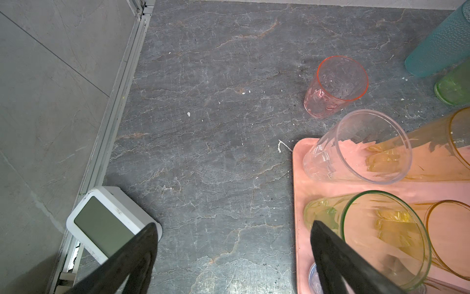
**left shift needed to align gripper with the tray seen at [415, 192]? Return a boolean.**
false

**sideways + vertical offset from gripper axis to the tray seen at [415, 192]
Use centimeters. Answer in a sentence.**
It's 33.6 centimetres right and 13.0 centimetres down in the gripper's frame.

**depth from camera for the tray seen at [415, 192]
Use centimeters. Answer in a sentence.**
That's 30.4 centimetres.

